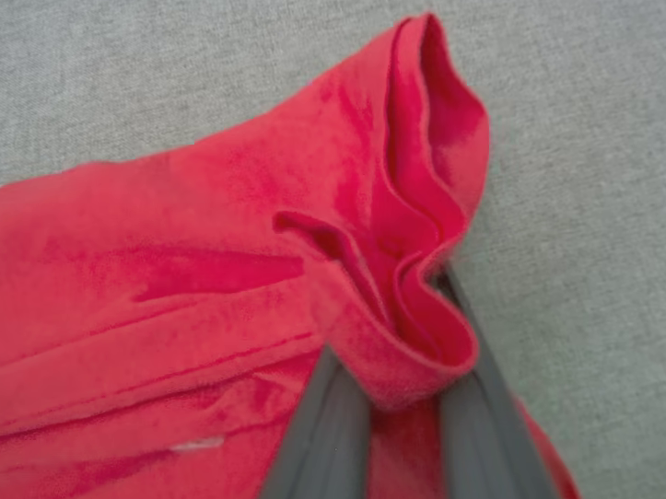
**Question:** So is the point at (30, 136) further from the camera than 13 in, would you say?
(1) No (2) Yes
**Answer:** 1

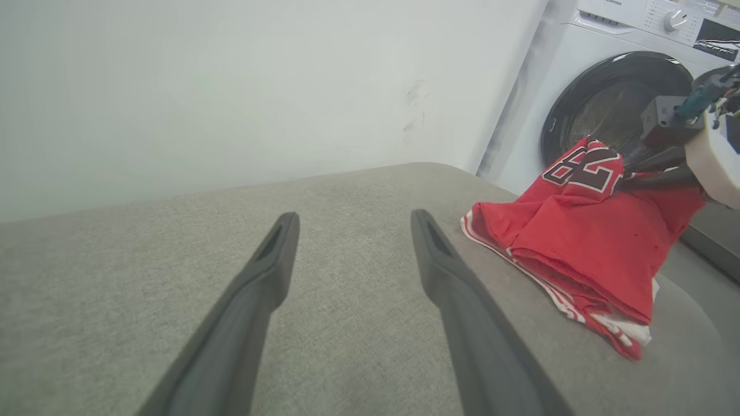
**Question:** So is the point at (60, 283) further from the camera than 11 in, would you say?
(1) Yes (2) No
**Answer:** 2

